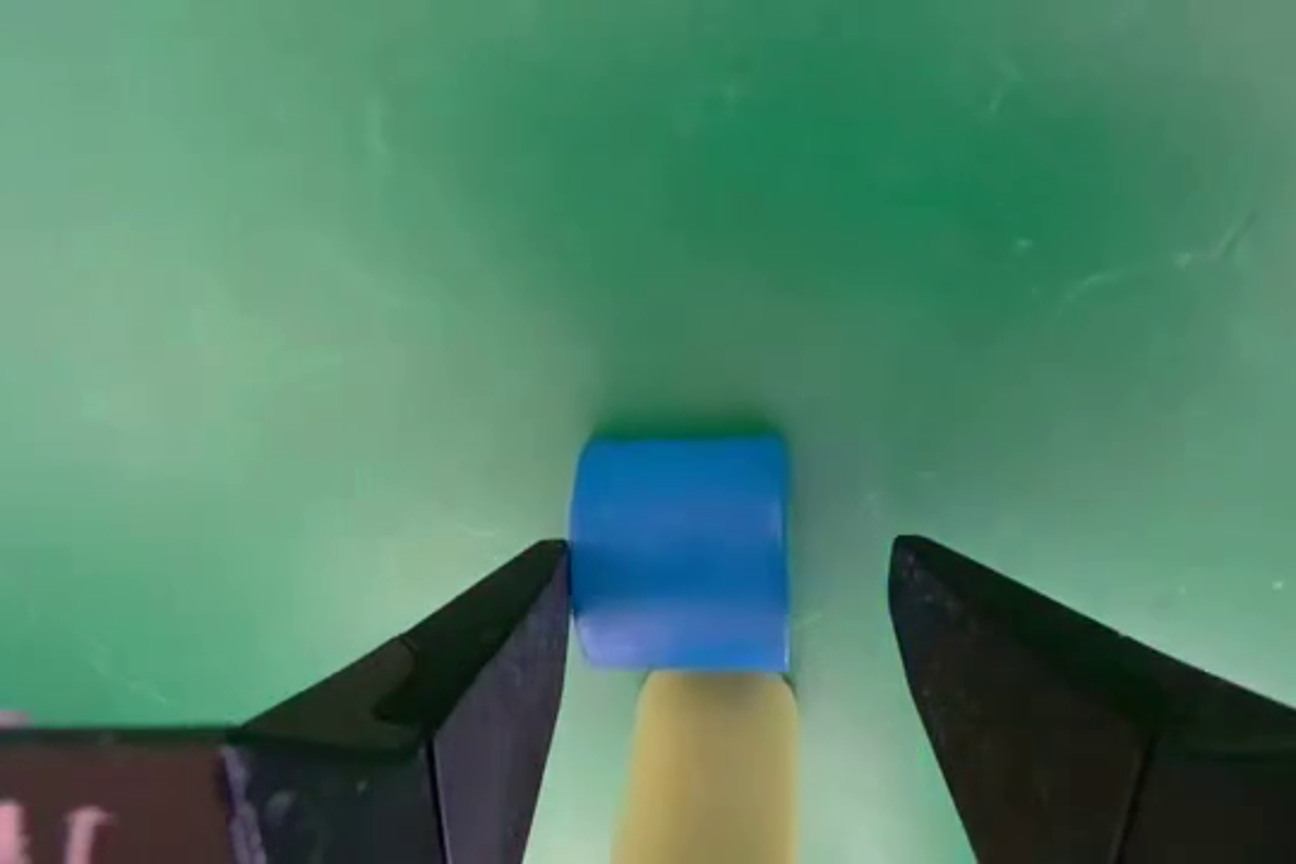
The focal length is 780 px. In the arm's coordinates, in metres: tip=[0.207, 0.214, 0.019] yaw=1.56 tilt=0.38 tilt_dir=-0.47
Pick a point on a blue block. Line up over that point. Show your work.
Blue block: pixel (680, 550)
Going straight down, the gripper lands at: (726, 567)
Gap right in the picture ≈ -0.006 m
Gap up in the picture ≈ 0.005 m
Picture right, in the arm's axes = (cos(yaw), sin(yaw)) = (cos(1.56), sin(1.56)) = (0.011, 1.000)
Picture up, in the arm's axes = (-sin(yaw), cos(yaw)) = (-1.000, 0.011)
Move = gap right × picture right + gap up × picture up = -0.006 × (0.011, 1.000) + 0.005 × (-1.000, 0.011) = (-0.005, -0.006) m
Goal = tip + move = (0.207, 0.214) + (-0.005, -0.006) = (0.202, 0.208) m
Length of the move = √((-0.005)² + (-0.006)²) = 0.008 m
Lined up before the move (within 0.02 m)? 0.008 < 0.02, so yes
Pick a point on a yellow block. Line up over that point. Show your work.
Yellow block: pixel (704, 769)
Going straight down, the gripper lands at: (726, 567)
Gap right in the picture ≈ 0.000 m
Gap up in the picture ≈ -0.030 m
Picture right, in the arm's axes = (cos(yaw), sin(yaw)) = (cos(1.56), sin(1.56)) = (0.011, 1.000)
Picture up, in the arm's axes = (-sin(yaw), cos(yaw)) = (-1.000, 0.011)
Move = gap right × picture right + gap up × picture up = 0.000 × (0.011, 1.000) + (-0.030) × (-1.000, 0.011) = (0.030, 0.000) m
Goal = tip + move = (0.207, 0.214) + (0.030, 0.000) = (0.237, 0.214) m
Length of the move = √(0.030² + 0.000²) = 0.030 m
Lined up before the move (within 0.02 m)? 0.030 ≥ 0.02, so no
